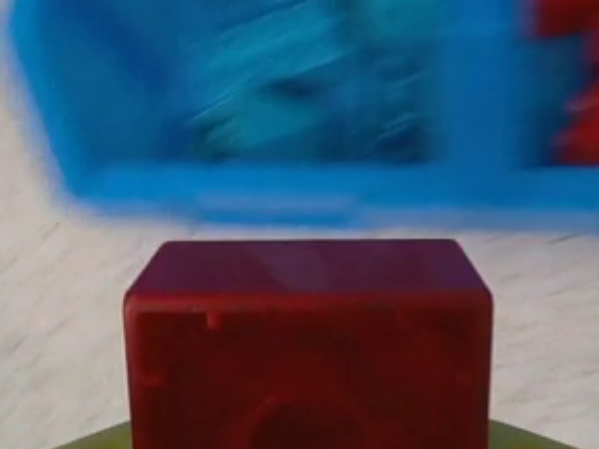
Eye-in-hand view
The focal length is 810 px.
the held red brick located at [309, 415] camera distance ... 69 mm
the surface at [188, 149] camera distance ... 352 mm
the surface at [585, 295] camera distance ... 305 mm
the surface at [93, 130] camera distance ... 297 mm
